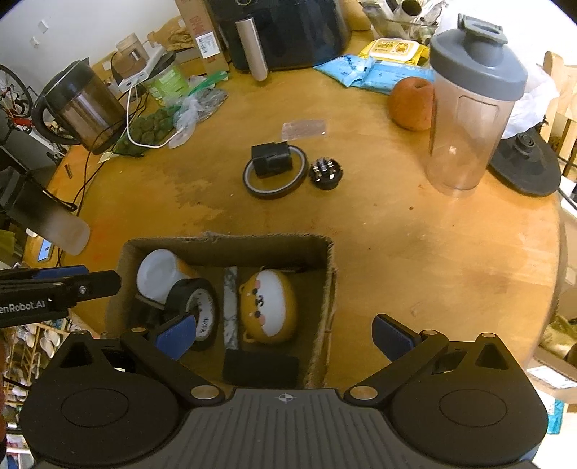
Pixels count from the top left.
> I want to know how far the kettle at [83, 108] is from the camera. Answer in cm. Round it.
47 cm
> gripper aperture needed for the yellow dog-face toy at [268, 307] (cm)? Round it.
5 cm
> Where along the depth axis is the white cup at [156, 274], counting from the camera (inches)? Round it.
10 in
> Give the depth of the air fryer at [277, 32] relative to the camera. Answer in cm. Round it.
38 cm
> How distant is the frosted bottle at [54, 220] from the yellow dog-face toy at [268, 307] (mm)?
433 mm
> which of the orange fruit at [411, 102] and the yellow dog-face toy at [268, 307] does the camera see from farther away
the orange fruit
